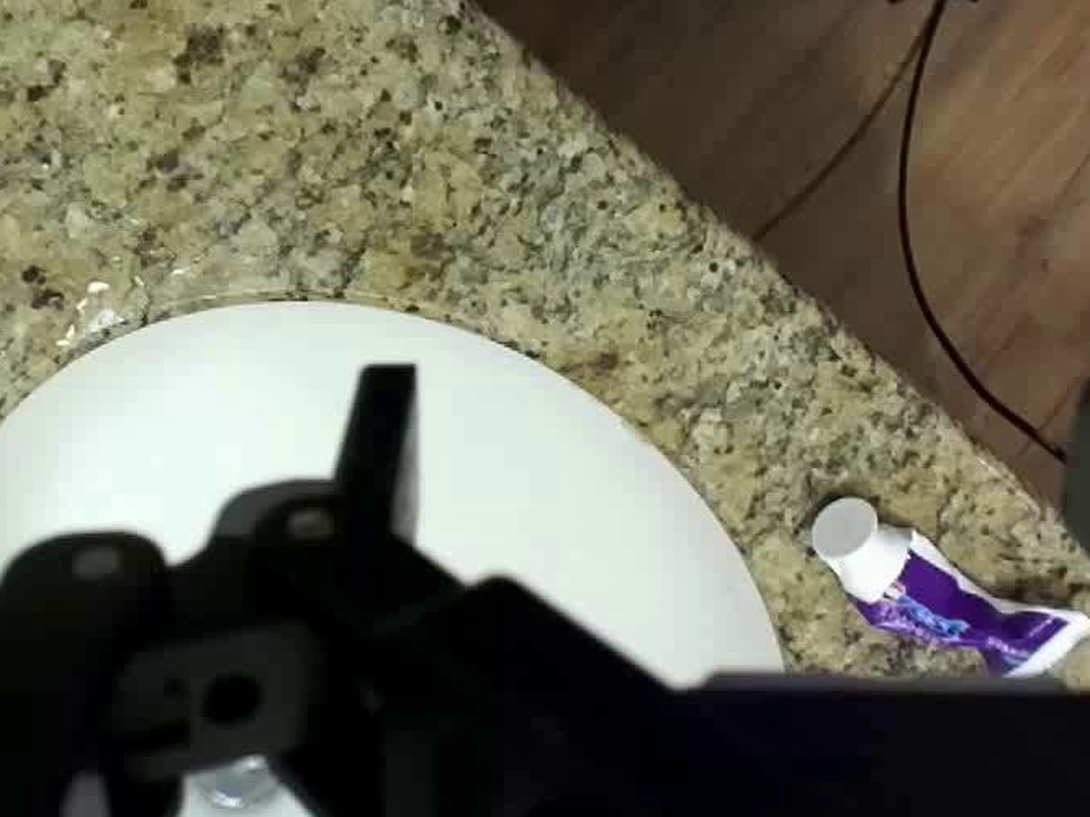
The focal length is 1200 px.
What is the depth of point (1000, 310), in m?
1.511
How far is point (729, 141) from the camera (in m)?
1.419
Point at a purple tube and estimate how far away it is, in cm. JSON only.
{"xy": [948, 608], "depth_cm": 55.1}
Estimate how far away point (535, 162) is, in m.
0.524
